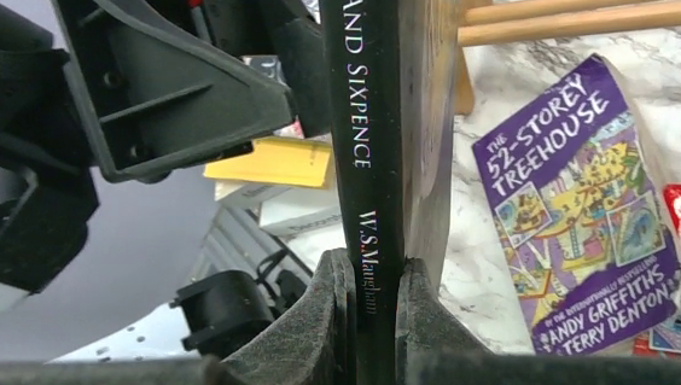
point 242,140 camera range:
20.0 cm.
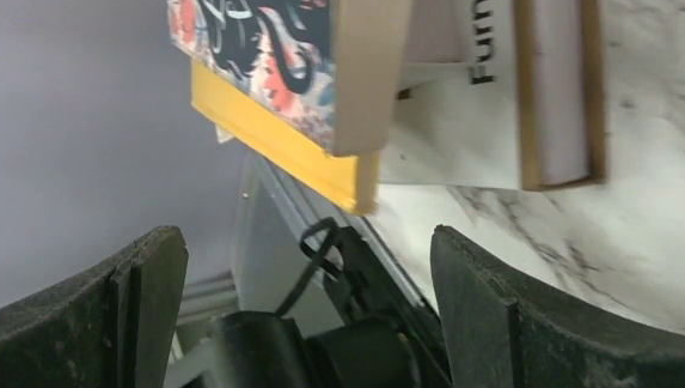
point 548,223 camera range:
24.3 cm.
